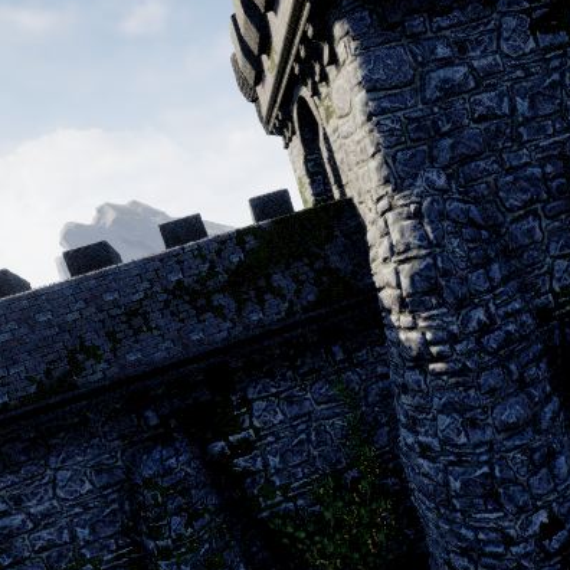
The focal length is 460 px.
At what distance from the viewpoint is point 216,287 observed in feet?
36.8

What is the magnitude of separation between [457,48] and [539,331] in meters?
5.94

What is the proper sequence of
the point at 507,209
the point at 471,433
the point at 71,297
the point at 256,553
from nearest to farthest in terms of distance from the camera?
the point at 471,433, the point at 507,209, the point at 71,297, the point at 256,553

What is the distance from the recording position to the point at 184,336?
1122cm

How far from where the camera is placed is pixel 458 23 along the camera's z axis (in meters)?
8.77

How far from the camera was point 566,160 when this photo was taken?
9.15 meters

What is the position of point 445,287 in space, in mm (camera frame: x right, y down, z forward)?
(3052, 45, 8478)

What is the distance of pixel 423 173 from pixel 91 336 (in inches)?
322

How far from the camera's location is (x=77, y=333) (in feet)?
35.9

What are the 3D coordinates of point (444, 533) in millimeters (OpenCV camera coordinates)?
(3455, 5367, 9536)

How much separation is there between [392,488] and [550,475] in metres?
4.99

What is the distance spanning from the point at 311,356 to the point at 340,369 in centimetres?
93

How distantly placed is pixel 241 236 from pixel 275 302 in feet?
5.92

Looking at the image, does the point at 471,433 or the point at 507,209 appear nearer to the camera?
the point at 471,433

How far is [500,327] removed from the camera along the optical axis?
865cm

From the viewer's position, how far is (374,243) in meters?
9.60

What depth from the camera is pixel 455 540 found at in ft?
30.4

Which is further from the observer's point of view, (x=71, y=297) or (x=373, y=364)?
(x=373, y=364)

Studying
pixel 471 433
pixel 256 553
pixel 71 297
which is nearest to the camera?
pixel 471 433

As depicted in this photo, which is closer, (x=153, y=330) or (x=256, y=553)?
(x=153, y=330)

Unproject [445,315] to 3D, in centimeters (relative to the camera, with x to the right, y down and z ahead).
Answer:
(308, 59, 854)

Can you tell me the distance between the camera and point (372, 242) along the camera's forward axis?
9717 mm

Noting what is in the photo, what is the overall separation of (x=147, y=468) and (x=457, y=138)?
1011 centimetres
